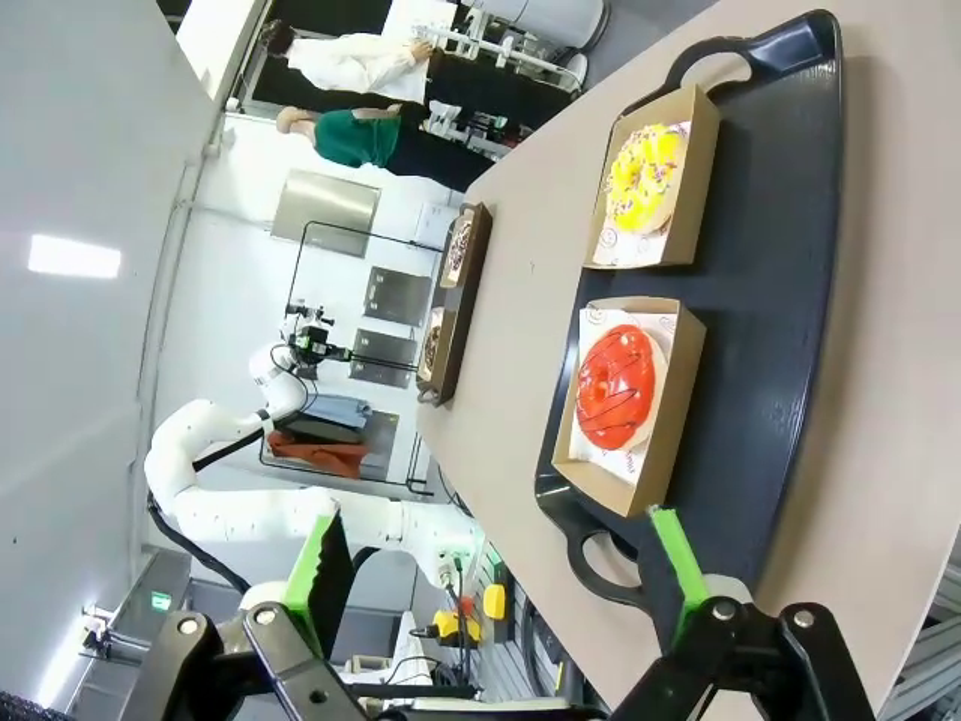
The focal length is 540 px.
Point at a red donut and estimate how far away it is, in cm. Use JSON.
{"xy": [622, 368], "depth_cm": 37.3}
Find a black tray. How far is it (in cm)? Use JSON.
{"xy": [756, 286], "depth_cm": 30.4}
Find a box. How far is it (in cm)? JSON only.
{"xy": [671, 247], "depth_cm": 35.9}
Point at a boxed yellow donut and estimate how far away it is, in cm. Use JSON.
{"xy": [649, 209], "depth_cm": 38.4}
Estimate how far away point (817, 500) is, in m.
0.24
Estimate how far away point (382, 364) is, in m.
4.46
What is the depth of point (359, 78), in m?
2.04
